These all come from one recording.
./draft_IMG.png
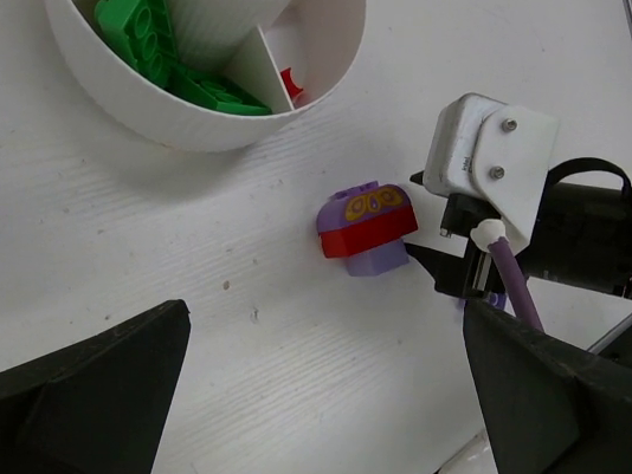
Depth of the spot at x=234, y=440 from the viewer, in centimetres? The camera is 29.2 centimeters from the spot at x=234, y=440.
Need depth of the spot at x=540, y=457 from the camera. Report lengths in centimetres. It's about 8.9 centimeters away.
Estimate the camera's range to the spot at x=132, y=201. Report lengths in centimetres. About 27.7 centimeters.
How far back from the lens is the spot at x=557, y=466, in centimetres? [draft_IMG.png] It's about 8.2 centimeters away.
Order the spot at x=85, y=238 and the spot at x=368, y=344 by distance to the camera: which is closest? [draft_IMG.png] The spot at x=85, y=238 is closest.
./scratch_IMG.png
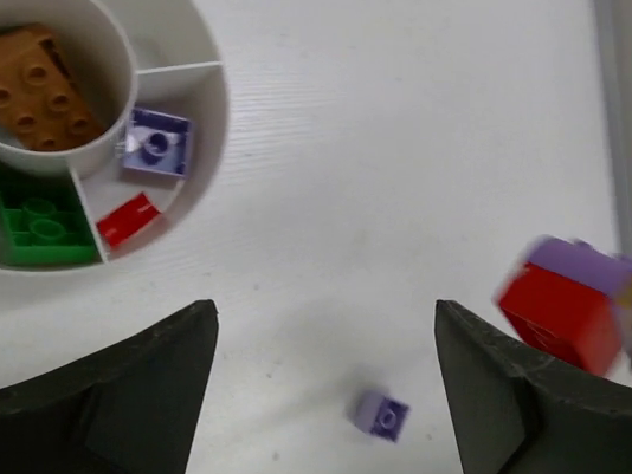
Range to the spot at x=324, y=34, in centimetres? Close to 35.1 centimeters.
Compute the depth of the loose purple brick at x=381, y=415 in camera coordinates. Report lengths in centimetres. That's 34.4 centimeters.
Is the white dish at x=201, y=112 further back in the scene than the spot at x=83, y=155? Yes.
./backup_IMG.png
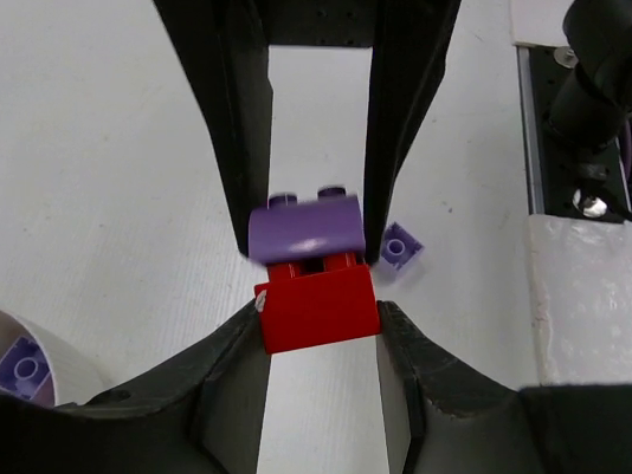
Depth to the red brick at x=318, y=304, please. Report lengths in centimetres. I'd estimate 12.4 centimeters.
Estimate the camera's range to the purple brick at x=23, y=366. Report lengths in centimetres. 28.5 centimeters or so.
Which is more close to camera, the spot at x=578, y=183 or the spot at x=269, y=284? the spot at x=269, y=284
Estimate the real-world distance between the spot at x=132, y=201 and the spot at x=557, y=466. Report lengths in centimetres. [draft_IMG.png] Roughly 25.5 centimeters in a straight line.
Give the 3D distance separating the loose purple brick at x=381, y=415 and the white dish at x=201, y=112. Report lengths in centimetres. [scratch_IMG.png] Somewhere around 24.9 centimeters.
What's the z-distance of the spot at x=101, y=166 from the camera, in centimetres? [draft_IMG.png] 27.1 centimeters from the camera.
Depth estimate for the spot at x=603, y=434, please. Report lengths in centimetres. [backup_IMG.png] About 3.0 centimeters from the camera.
